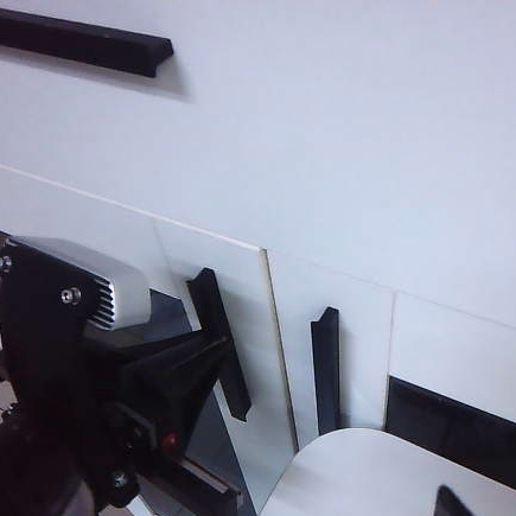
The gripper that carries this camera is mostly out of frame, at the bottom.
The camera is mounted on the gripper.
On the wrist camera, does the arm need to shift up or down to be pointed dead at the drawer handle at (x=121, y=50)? up
